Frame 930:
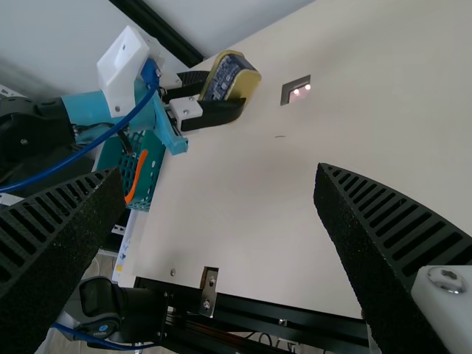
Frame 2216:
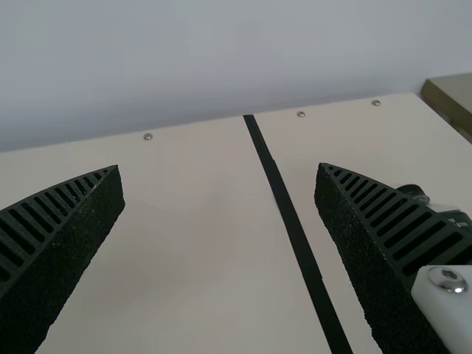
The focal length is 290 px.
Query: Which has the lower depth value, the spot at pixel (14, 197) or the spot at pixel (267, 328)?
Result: Looks like the spot at pixel (267, 328).
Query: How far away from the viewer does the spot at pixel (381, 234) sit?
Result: Depth: 79 mm.
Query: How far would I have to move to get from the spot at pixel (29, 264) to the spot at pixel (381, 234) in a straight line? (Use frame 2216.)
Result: About 90 mm.
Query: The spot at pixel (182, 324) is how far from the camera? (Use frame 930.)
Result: Around 542 mm.
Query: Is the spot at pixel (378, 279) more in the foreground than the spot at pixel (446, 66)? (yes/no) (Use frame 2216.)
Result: yes
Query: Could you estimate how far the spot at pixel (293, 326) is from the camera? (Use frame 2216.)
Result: 280 mm, roughly.
